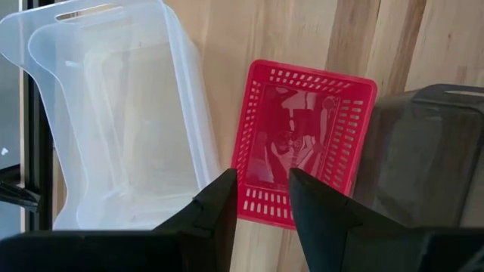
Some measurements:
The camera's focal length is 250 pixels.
In the left-right direction, the red basket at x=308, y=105 is displaced from the claw by 6.1 cm right.
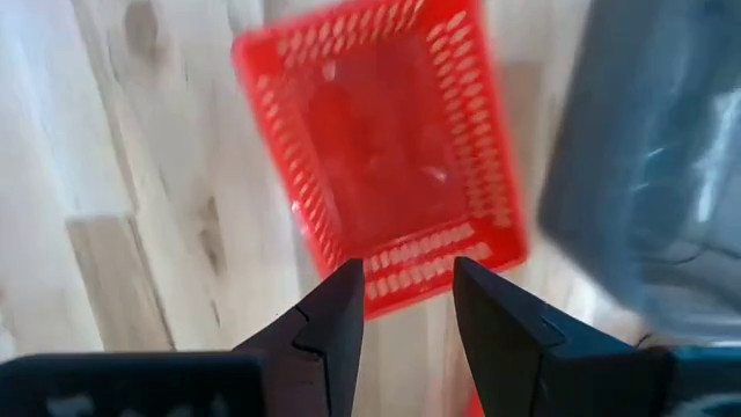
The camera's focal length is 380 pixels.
In the left-right direction, the red basket at x=368, y=80 is displaced from the claw by 1.5 cm left.
